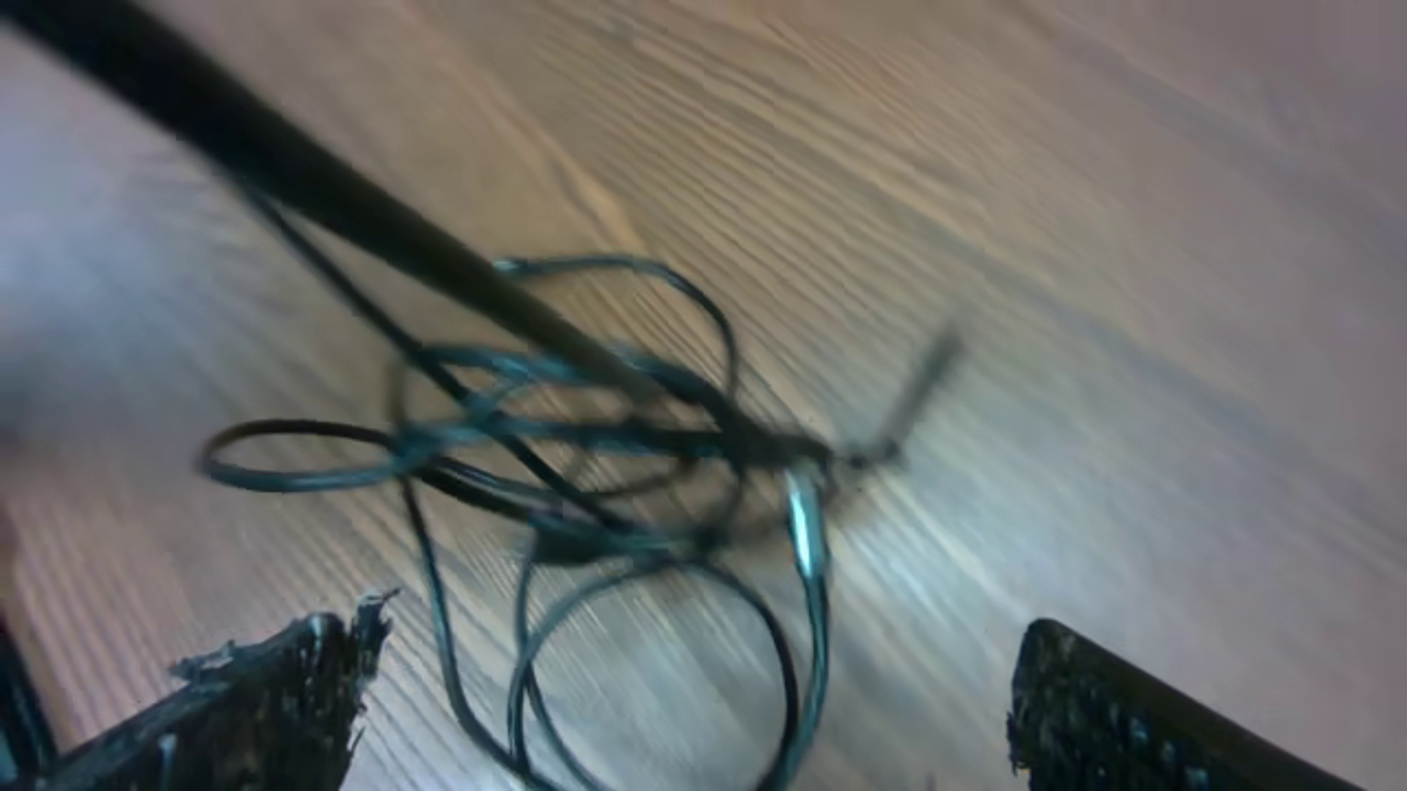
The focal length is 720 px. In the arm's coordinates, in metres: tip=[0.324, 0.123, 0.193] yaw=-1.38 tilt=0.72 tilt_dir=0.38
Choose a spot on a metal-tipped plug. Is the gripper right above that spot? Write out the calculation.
Metal-tipped plug: at (803, 475)
Going straight down, the gripper lands at: (781, 615)
Gap right in the picture ≈ 0.010 m
Gap up in the picture ≈ 0.056 m
Picture right, in the arm's axes = (cos(yaw), sin(yaw)) = (cos(-1.38), sin(-1.38)) = (0.190, -0.982)
Picture up, in the arm's axes = (-sin(yaw), cos(yaw)) = (0.982, 0.190)
Move = gap right * picture right + gap up * picture up = 0.010 * (0.190, -0.982) + 0.056 * (0.982, 0.190) = (0.057, 0.001) m
Target = tip + move = (0.324, 0.123) + (0.057, 0.001) = (0.381, 0.124) m
Length of the move = sqrt(0.057^2 + 0.001^2) = 0.057 m
Lined up (within 0.02 m)? 0.057 >= 0.02, so no
